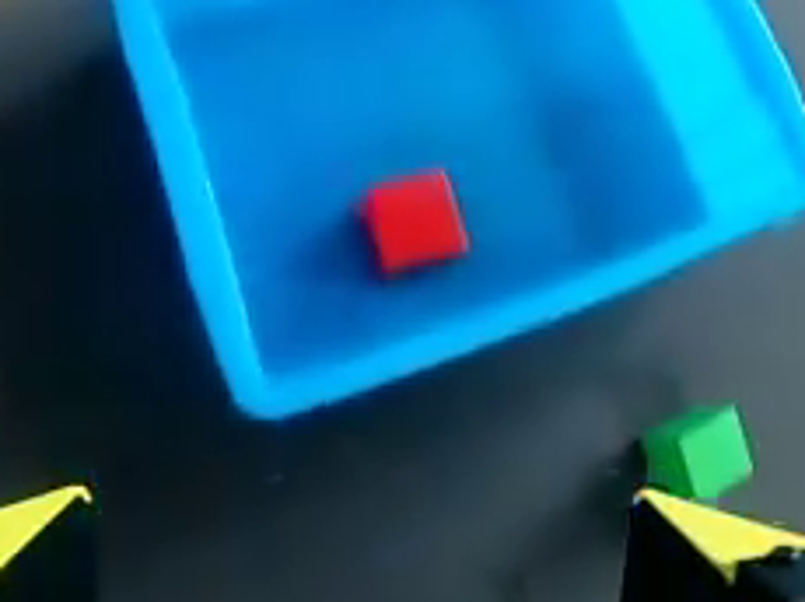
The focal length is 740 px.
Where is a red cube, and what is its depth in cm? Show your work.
Location: (418, 222)
Edges: (364, 239), (460, 207)
Apparent size = sqrt((460 - 364)^2 + (239 - 207)^2) = 101 px
True size: about 3.5 cm
Depth = focal length * true size / apparent size = 740 * 3.5 / 101 = 25.6 cm
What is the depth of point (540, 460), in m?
0.268
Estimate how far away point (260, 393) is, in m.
0.187
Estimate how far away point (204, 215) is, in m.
0.199
